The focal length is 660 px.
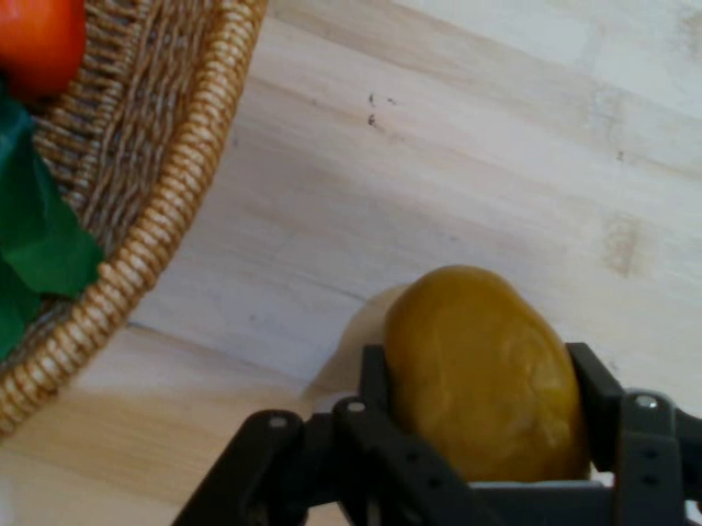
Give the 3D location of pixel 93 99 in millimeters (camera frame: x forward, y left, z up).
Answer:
(220, 85, 54)

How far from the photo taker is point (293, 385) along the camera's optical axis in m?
0.213

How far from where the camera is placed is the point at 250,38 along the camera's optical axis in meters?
0.159

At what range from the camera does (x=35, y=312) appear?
0.195 m

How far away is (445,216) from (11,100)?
0.140 metres

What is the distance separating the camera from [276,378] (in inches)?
8.38

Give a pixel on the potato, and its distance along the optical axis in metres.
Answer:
(482, 373), 0.156 metres

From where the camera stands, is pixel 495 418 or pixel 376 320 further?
pixel 376 320

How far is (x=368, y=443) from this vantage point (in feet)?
0.382

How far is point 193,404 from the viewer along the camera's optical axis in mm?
207

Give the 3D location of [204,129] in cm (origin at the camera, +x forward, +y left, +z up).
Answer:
(15.0, 3.3, 3.0)

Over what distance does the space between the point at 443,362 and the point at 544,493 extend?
55mm

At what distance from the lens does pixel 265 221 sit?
22.4 centimetres

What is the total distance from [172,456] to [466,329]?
0.100 m

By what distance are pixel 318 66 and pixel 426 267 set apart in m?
0.082

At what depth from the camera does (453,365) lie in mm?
159

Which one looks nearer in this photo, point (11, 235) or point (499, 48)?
point (11, 235)

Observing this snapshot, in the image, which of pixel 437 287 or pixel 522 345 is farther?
pixel 437 287
